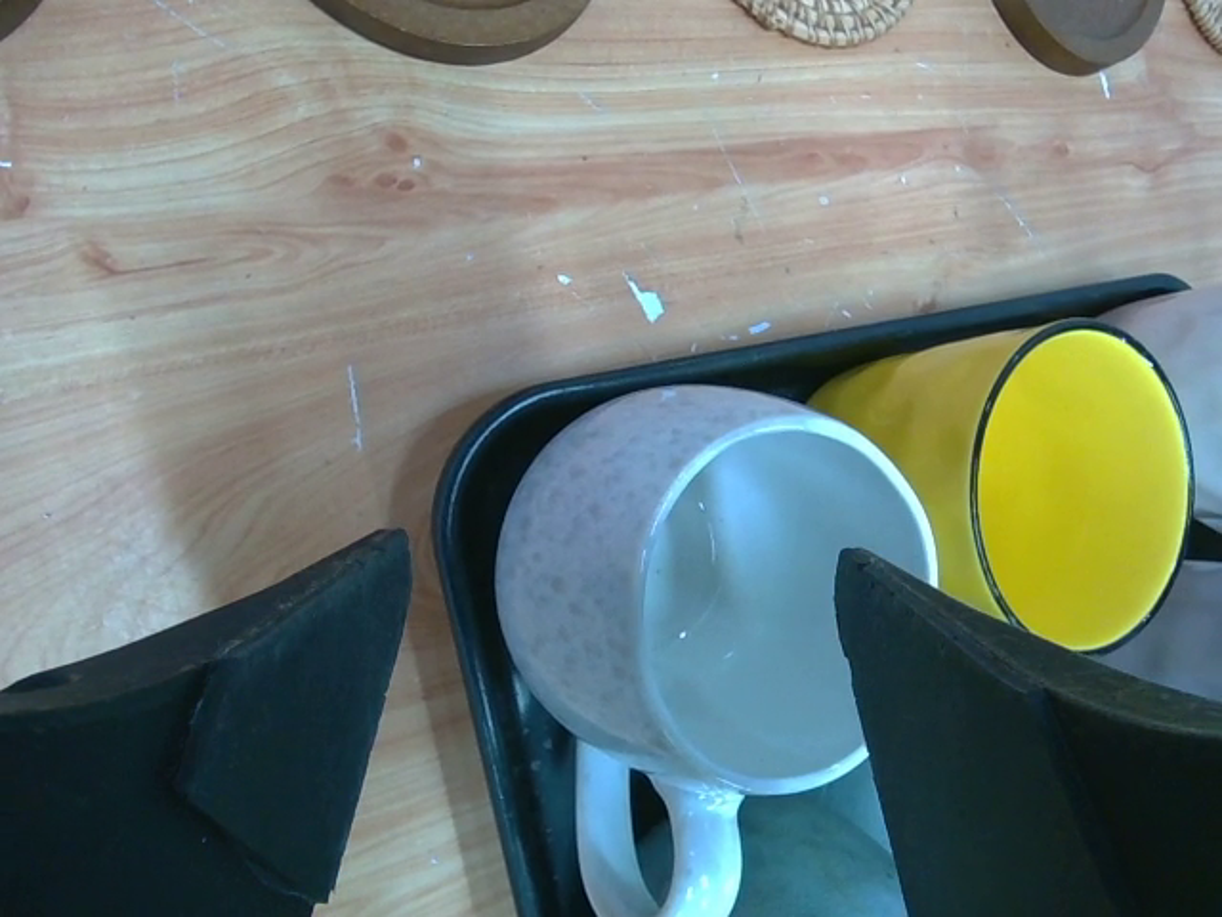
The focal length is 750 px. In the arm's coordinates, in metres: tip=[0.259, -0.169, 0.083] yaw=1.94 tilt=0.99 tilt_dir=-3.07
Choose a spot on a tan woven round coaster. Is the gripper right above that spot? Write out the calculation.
Tan woven round coaster: at (816, 27)
Going straight down, the gripper lands at: (619, 558)
Offset right in the picture ≈ 0.098 m
Offset up in the picture ≈ 0.175 m
Picture right, in the arm's axes = (cos(yaw), sin(yaw)) = (cos(1.94), sin(1.94)) = (-0.361, 0.933)
Picture up, in the arm's axes = (-sin(yaw), cos(yaw)) = (-0.933, -0.361)
Move = offset right × picture right + offset up × picture up = 0.098 × (-0.361, 0.933) + 0.175 × (-0.933, -0.361) = (-0.199, 0.028) m
Target = tip + move = (0.259, -0.169) + (-0.199, 0.028) = (0.060, -0.141) m
Length of the move = √((-0.199)² + 0.028²) = 0.201 m
Lined up (within 0.02 m)? 0.201 ≥ 0.02, so no
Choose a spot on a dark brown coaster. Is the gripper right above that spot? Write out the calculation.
Dark brown coaster: at (1075, 37)
Going straight down, the gripper lands at: (619, 558)
Offset right in the picture ≈ 0.224 m
Offset up in the picture ≈ 0.205 m
Picture right, in the arm's axes = (cos(yaw), sin(yaw)) = (cos(1.94), sin(1.94)) = (-0.361, 0.933)
Picture up, in the arm's axes = (-sin(yaw), cos(yaw)) = (-0.933, -0.361)
Move = offset right × picture right + offset up × picture up = 0.224 × (-0.361, 0.933) + 0.205 × (-0.933, -0.361) = (-0.272, 0.135) m
Target = tip + move = (0.259, -0.169) + (-0.272, 0.135) = (-0.013, -0.034) m
Length of the move = √((-0.272)² + 0.135²) = 0.304 m
Lined up (within 0.02 m)? 0.304 ≥ 0.02, so no
